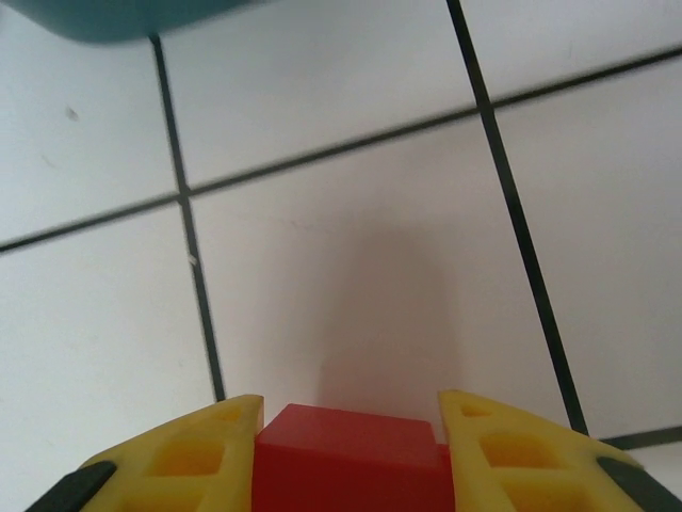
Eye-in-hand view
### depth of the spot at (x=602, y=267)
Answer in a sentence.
In camera coordinates, the spot at (x=602, y=267) has a depth of 0.116 meters.

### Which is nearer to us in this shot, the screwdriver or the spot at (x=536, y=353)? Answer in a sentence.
There isn't a screwdriver in this view.

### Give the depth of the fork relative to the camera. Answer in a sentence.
No fork in view, so I can't say.

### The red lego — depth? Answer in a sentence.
The distance between the camera and the red lego comes out to 0.072 meters.

